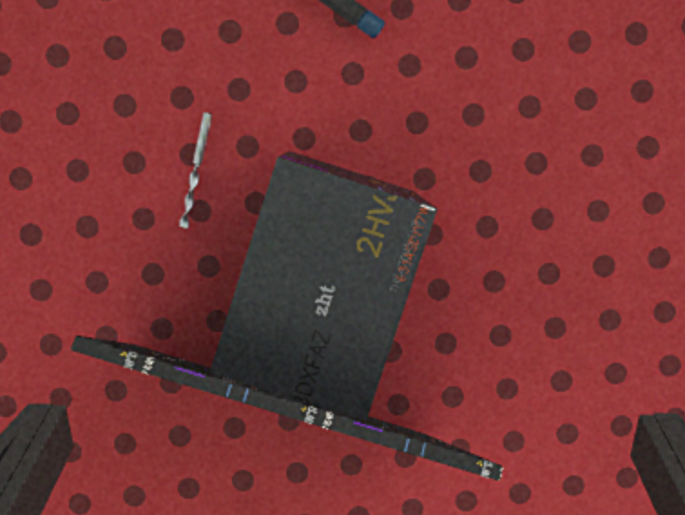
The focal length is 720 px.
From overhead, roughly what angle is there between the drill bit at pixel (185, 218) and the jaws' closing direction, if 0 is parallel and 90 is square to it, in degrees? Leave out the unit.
78

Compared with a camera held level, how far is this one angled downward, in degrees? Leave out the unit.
80

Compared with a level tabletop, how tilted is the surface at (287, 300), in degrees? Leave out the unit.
0

